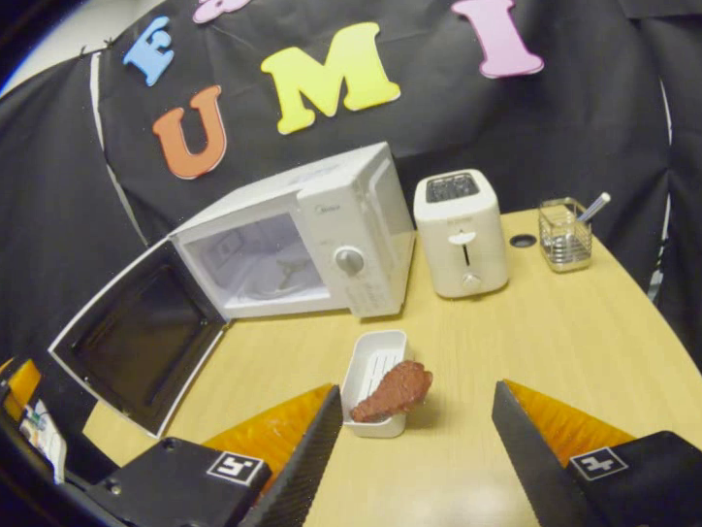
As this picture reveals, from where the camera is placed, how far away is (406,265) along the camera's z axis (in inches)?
21.73

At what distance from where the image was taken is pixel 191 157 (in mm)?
867

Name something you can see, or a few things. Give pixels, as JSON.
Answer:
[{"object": "wooden table", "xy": [449, 503]}]

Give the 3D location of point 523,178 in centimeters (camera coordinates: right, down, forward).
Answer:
(44.2, -26.1, 69.1)

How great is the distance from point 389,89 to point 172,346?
82.6 centimetres

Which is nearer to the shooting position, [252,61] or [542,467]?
[542,467]

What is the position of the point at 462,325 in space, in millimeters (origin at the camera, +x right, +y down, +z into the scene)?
(165, 106, 432)

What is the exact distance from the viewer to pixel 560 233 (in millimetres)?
422

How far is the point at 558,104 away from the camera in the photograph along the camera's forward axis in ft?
1.814

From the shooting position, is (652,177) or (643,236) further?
(643,236)

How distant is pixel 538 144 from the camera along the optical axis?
63.0 centimetres

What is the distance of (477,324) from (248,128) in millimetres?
829

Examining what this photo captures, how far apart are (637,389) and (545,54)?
84.0 cm

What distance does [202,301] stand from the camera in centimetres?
58.6

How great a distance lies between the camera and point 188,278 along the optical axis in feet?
1.857

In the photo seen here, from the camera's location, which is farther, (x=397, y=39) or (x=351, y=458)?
(x=397, y=39)

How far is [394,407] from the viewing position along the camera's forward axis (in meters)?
0.267

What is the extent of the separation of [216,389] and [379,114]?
2.602ft
